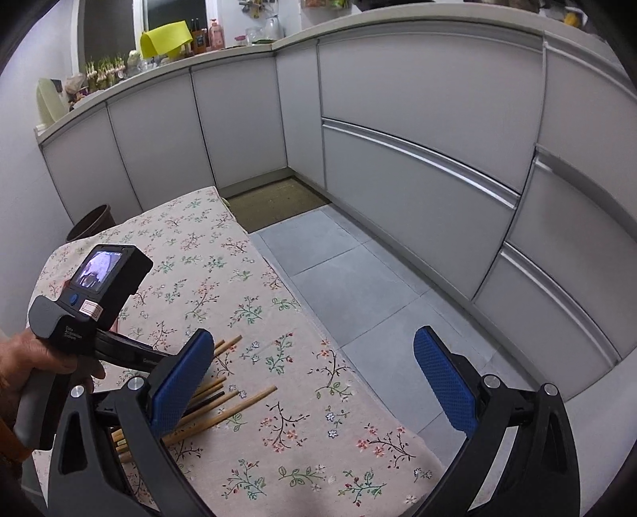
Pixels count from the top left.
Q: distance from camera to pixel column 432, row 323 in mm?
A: roughly 629 mm
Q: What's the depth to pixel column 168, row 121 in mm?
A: roughly 794 mm
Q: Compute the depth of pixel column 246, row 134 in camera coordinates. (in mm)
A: roughly 1035 mm
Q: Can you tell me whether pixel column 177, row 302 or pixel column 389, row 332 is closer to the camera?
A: pixel column 177, row 302
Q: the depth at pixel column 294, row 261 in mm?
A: roughly 851 mm
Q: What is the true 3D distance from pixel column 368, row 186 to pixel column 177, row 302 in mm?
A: roughly 662 mm
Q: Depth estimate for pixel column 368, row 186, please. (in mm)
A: roughly 768 mm
